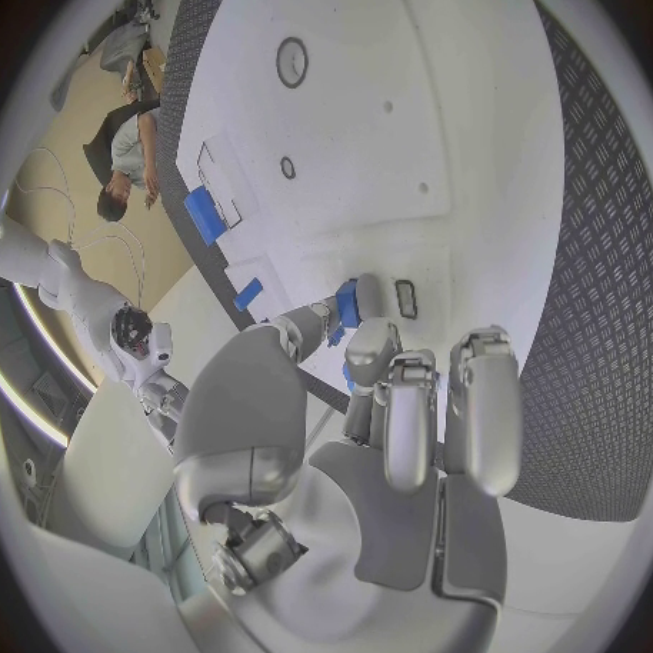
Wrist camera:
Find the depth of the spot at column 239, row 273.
approx. 265 mm
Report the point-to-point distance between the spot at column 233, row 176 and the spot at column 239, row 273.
approx. 140 mm
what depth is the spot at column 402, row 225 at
approx. 90 mm
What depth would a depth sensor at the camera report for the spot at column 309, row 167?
approx. 98 mm
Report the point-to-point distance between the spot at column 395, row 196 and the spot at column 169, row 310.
approx. 1545 mm
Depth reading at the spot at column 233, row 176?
approx. 140 mm
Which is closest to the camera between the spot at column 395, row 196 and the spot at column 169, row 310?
the spot at column 395, row 196
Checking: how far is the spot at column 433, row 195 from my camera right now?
approx. 67 mm
